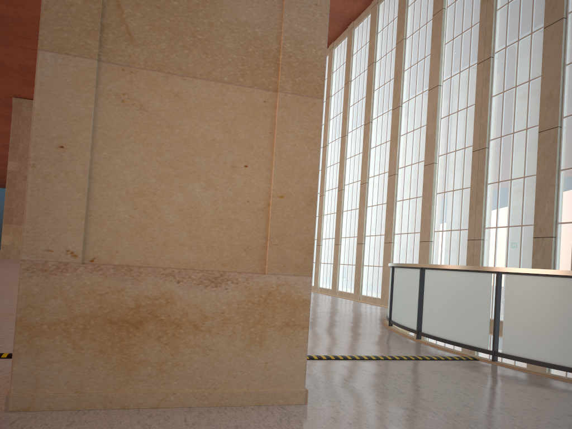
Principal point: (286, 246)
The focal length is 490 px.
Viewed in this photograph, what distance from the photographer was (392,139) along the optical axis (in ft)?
84.3

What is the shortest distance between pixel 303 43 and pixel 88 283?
3.55 meters

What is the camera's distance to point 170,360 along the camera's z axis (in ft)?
17.1

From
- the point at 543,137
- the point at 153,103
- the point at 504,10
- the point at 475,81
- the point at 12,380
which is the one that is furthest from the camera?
the point at 475,81

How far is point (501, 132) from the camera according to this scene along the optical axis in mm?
18197

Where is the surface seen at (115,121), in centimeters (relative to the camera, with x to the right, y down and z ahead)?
(-176, -129, 509)

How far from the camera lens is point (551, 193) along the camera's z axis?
15689 millimetres

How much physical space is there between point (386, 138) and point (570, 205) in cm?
1281

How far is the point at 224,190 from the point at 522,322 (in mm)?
6157

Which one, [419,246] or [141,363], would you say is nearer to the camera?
[141,363]

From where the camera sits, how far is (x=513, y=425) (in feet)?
17.6

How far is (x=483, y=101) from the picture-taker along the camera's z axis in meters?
19.1

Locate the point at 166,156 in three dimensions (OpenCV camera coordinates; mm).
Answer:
(-1265, -957, 5242)

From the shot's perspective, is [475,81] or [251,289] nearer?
[251,289]

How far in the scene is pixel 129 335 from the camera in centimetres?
508

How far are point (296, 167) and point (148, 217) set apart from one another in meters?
1.74

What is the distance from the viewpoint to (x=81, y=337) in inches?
195

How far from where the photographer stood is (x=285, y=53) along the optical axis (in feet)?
18.4

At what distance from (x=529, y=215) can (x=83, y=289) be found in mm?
15629

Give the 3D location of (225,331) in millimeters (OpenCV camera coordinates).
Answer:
(-654, 921, 5383)

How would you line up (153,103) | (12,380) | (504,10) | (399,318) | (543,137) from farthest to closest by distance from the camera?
(504,10) → (543,137) → (399,318) → (153,103) → (12,380)

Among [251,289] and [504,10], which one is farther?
[504,10]

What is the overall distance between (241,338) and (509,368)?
18.3ft
